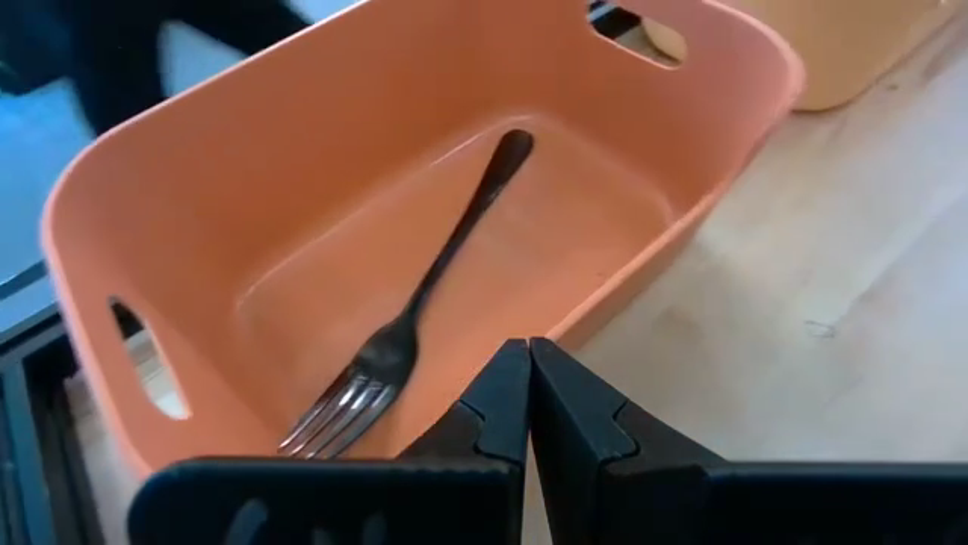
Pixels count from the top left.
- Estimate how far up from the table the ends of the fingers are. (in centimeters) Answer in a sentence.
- I'd estimate 6.9 cm.
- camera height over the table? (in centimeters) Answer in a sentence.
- The camera is at 17.2 cm.
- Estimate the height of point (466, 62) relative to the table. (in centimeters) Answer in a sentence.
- It's 3.7 cm up.
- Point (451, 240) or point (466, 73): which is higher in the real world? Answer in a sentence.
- It's point (466, 73).
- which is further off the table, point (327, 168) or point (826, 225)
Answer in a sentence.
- It's point (327, 168).
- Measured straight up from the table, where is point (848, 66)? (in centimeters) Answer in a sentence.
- Its height is 3.1 cm.
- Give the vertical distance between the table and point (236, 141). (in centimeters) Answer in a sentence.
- Its height is 5.6 cm.
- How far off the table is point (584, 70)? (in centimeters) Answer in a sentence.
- Its height is 3.8 cm.
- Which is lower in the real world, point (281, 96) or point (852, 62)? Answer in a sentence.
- It's point (852, 62).
